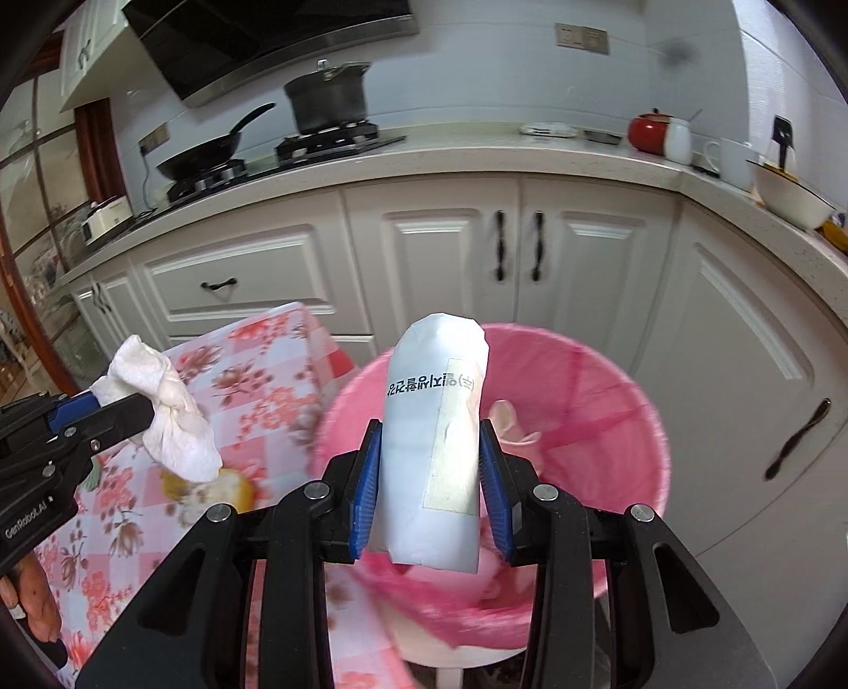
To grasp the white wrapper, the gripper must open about 32 millimeters.
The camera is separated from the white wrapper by 92 millimeters.
